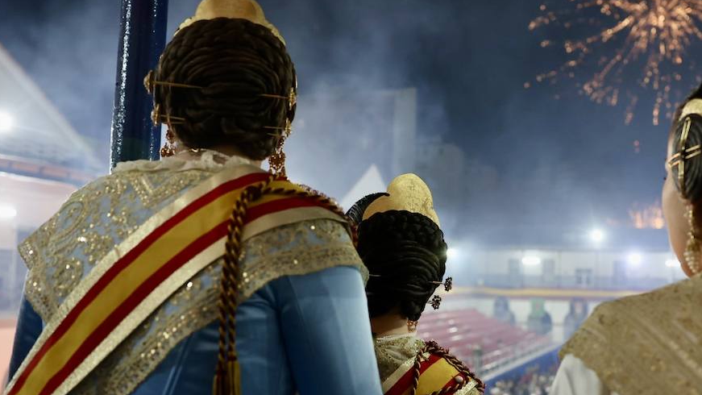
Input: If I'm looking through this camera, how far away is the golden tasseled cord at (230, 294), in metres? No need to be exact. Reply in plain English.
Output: The camera is 1.2 meters from the golden tasseled cord at (230, 294).
